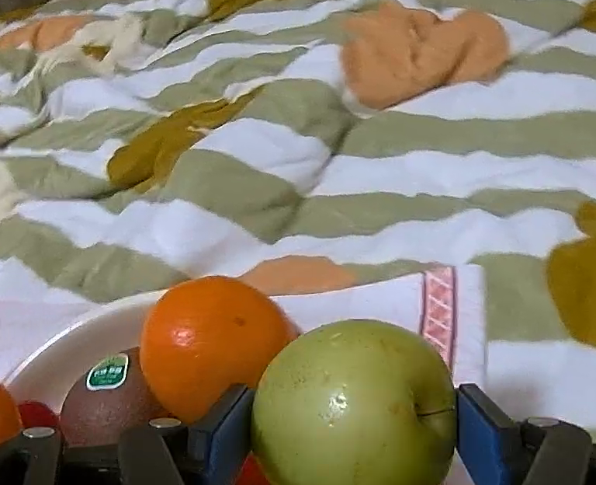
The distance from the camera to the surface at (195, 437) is 10.5 cm.
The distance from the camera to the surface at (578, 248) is 40.0 cm.
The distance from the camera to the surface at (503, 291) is 40.2 cm.
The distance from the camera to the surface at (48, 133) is 83.0 cm.
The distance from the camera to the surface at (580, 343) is 34.8 cm.
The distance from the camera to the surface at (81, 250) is 66.0 cm.
